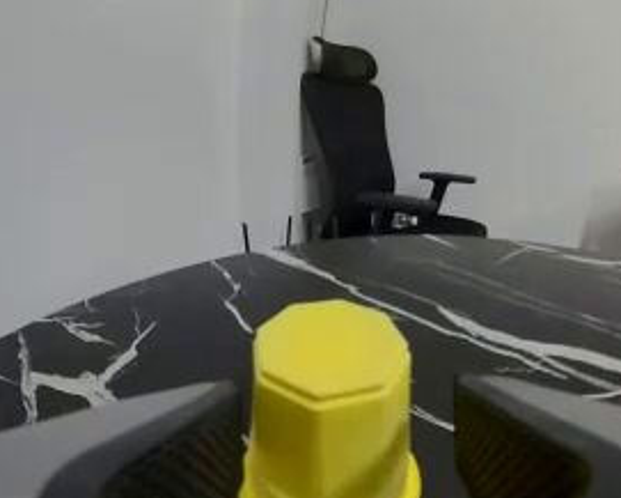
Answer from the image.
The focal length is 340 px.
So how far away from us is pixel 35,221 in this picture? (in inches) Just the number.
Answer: 11.9
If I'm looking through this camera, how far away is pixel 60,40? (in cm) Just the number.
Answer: 28.4
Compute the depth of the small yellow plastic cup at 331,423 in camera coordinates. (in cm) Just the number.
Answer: 9.8
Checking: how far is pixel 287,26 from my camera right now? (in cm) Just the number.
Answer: 78.2
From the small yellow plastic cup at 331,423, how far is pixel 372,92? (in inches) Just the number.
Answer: 56.4
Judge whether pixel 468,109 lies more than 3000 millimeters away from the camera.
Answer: No.
